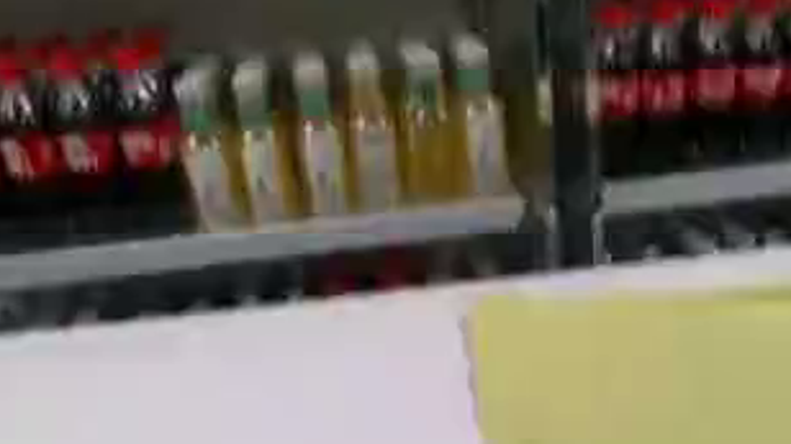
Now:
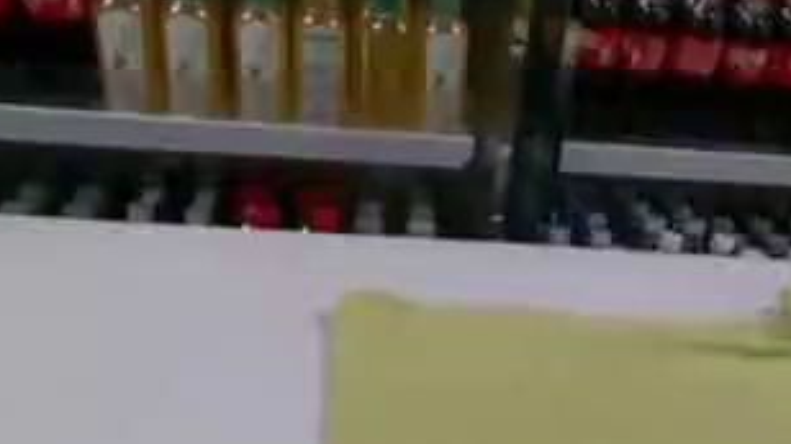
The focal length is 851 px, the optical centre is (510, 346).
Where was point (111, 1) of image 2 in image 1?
[195, 141]
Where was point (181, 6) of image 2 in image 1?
[251, 134]
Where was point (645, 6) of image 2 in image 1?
[659, 51]
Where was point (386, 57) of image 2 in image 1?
[431, 143]
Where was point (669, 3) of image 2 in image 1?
[680, 44]
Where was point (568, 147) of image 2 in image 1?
[608, 190]
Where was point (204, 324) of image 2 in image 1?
[307, 376]
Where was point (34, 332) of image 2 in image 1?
[177, 401]
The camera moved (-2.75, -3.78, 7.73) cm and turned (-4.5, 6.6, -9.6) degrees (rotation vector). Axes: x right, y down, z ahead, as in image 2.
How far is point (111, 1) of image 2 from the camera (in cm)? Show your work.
Match in image 1: (195, 141)
Lens distortion: small
Without the rotation = (195, 141) rotated by (4.5, -6.6, 9.6) degrees = (117, -6)
Shift in y = -6 − 1 = -7 px, too small to triangulate
Depth by eye ≈ 92.1 cm
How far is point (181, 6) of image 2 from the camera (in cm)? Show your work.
Match in image 1: (251, 134)
Lens distortion: small
Without the rotation = (251, 134) rotated by (4.5, -6.6, 9.6) degrees = (180, -1)
Shift in y = -1 − 6 = -7 px, too small to triangulate
Depth by eye ≈ 94.2 cm
